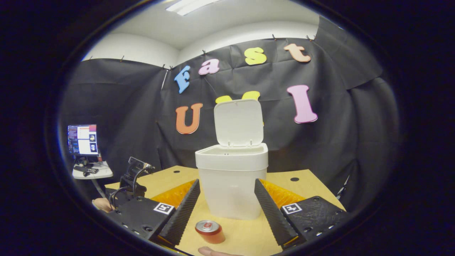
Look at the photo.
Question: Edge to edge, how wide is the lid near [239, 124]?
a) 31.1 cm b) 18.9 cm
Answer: b

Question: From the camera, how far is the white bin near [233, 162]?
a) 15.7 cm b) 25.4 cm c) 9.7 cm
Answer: b

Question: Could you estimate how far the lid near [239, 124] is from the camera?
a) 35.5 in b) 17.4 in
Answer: b

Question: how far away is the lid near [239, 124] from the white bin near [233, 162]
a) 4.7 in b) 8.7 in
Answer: b

